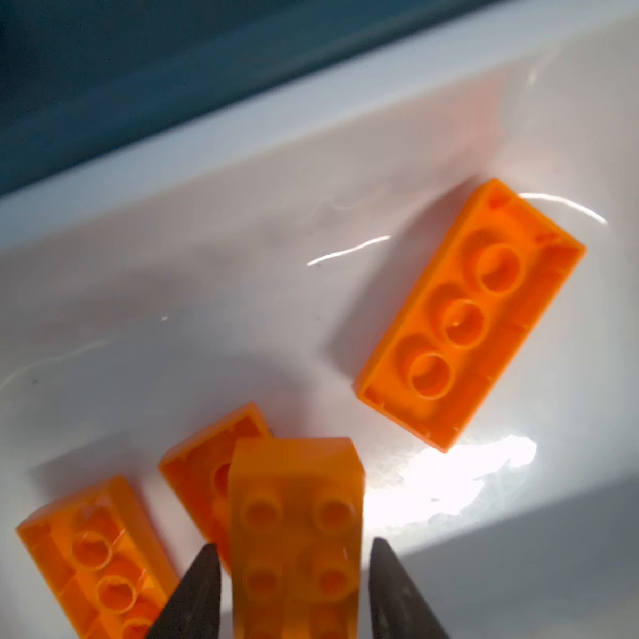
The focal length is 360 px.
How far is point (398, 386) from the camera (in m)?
0.104
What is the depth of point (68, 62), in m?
0.096
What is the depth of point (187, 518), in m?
0.122
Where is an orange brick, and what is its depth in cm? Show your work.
Position in the image: (503, 262)
Opposite edges: (416, 281), (517, 350)
Span in pixels = √((517 - 416)² + (350 - 281)²) = 122 px
True span ≈ 3.3 cm
Distance from the camera = focal length · true span / span in pixels = 360 · 3.3 / 122 = 9.7 cm
